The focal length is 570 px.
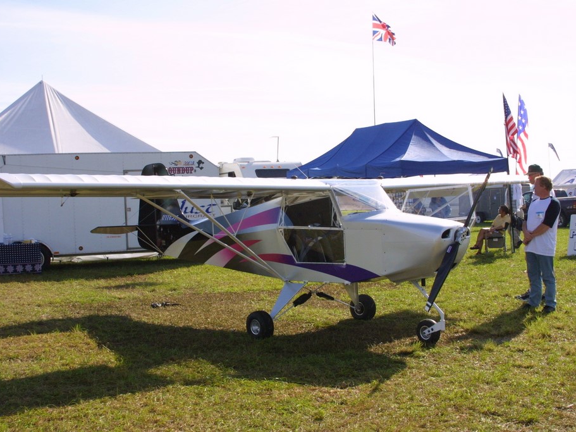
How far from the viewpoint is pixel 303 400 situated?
483 centimetres

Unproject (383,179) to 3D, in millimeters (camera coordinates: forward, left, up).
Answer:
(8546, -1426, 539)

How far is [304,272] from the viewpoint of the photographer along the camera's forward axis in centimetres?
729

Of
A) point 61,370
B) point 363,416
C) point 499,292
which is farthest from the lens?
point 499,292

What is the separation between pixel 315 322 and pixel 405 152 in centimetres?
1021

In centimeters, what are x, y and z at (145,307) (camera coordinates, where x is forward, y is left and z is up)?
(927, 233, -150)

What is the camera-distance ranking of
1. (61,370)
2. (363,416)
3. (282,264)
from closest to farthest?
1. (363,416)
2. (61,370)
3. (282,264)

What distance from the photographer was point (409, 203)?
8807 mm

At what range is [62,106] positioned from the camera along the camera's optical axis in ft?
59.4

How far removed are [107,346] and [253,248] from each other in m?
2.28

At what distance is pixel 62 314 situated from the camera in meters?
8.74

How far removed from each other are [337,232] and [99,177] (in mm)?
2831

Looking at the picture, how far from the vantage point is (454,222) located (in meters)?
6.35

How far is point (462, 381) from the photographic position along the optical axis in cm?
522

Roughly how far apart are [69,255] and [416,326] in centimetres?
981

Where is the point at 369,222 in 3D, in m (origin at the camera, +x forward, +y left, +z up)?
(6.51, -0.93, -0.08)

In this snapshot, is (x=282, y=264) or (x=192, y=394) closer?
(x=192, y=394)

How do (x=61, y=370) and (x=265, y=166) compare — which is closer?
(x=61, y=370)

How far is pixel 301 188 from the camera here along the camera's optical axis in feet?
22.9

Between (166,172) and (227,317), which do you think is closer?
(227,317)

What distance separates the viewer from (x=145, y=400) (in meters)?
4.91

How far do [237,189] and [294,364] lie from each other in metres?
2.18

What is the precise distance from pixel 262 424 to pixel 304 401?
54cm
